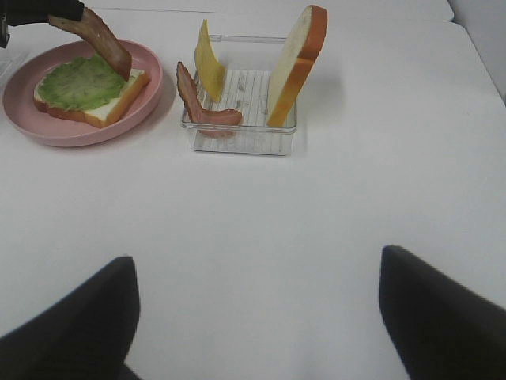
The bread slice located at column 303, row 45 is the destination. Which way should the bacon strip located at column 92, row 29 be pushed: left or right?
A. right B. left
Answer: A
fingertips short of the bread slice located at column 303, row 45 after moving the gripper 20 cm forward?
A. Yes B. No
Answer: A
